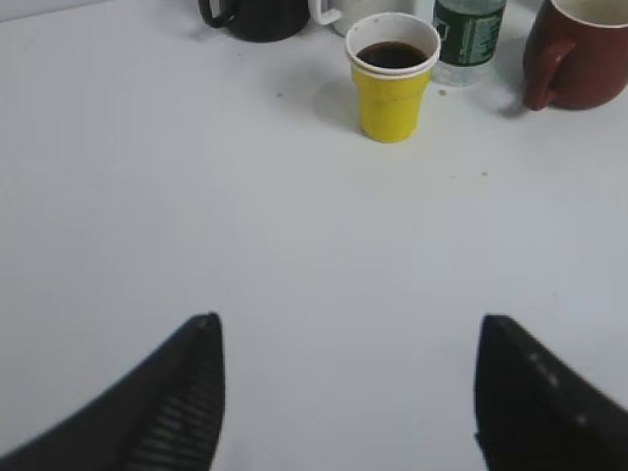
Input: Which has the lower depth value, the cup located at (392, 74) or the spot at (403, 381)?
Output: Going with the spot at (403, 381).
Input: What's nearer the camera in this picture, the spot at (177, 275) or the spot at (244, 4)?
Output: It's the spot at (177, 275).
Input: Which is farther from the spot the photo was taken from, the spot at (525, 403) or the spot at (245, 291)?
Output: Probably the spot at (245, 291).
